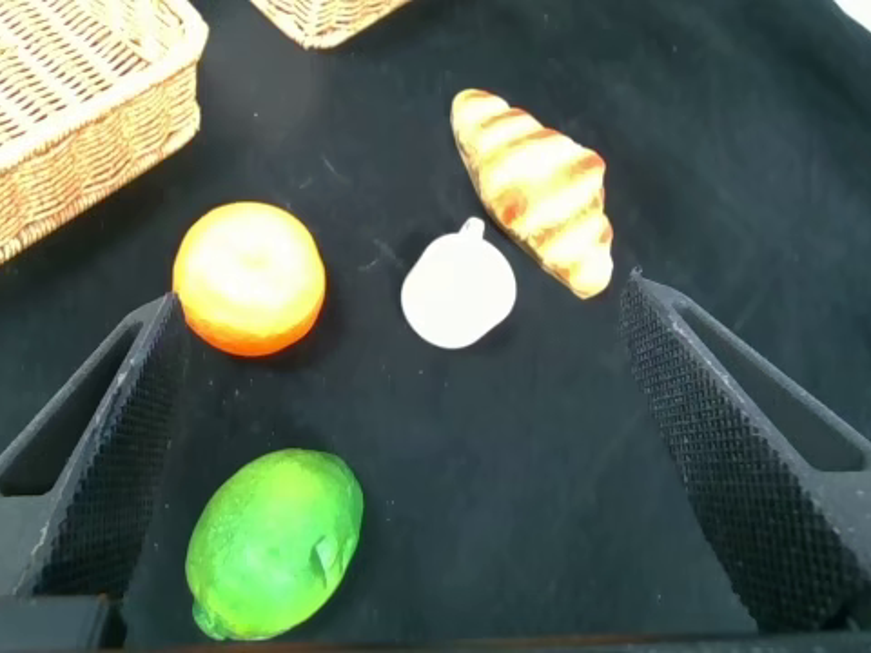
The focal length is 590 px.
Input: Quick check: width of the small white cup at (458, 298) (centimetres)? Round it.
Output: 6cm
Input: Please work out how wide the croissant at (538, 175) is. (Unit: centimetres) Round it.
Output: 7cm
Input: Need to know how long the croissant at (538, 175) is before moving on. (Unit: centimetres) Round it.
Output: 14cm
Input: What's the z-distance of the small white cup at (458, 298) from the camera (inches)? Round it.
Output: 12in
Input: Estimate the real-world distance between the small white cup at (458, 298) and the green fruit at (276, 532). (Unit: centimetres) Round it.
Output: 15cm
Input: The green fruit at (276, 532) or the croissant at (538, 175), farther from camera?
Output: The croissant
